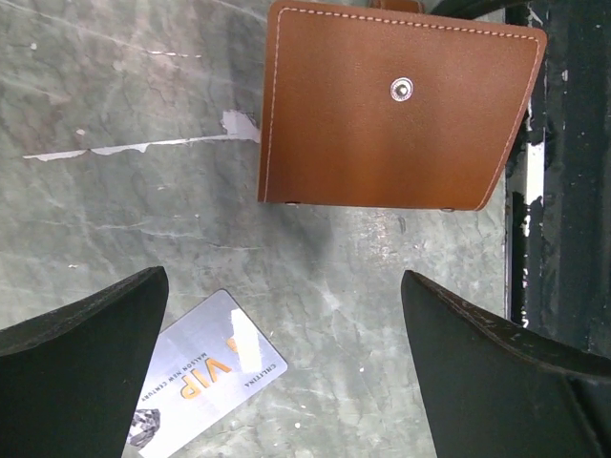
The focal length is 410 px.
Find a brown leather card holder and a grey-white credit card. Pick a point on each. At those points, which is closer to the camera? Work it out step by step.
Brown leather card holder: pixel (397, 86), depth ≈ 15.4 cm
Grey-white credit card: pixel (218, 362), depth ≈ 20.1 cm
Compare the depths: 15.4 < 20.1
Closer: brown leather card holder
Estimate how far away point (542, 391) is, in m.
0.064
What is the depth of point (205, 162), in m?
0.182
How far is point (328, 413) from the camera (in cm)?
21.6
